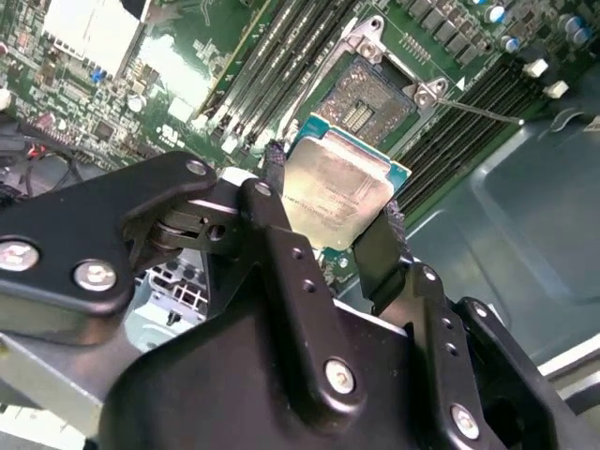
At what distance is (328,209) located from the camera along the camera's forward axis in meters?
0.147

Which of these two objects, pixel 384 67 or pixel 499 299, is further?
pixel 384 67

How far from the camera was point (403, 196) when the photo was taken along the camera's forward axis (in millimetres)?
273

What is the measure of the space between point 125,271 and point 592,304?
0.180 metres

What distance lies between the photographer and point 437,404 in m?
0.068

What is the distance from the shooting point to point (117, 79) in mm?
235

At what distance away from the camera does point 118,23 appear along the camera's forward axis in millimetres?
210

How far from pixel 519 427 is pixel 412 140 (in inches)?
7.76

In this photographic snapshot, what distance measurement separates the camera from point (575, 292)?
0.537 feet

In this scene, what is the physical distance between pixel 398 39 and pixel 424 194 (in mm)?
108

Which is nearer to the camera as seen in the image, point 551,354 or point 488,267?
point 551,354

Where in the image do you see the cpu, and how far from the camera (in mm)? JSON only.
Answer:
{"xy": [342, 179], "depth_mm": 139}

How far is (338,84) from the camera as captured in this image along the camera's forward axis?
231 millimetres

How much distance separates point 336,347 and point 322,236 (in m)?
0.090

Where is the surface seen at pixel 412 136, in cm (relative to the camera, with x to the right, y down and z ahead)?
(7.6, -5.8, 25.0)

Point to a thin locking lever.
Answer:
(470, 108)

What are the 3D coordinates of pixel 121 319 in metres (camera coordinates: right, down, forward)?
(-0.030, 0.016, 0.063)

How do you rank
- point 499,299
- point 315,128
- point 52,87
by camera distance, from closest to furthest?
point 315,128, point 499,299, point 52,87

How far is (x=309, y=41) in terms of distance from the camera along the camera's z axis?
0.218 metres
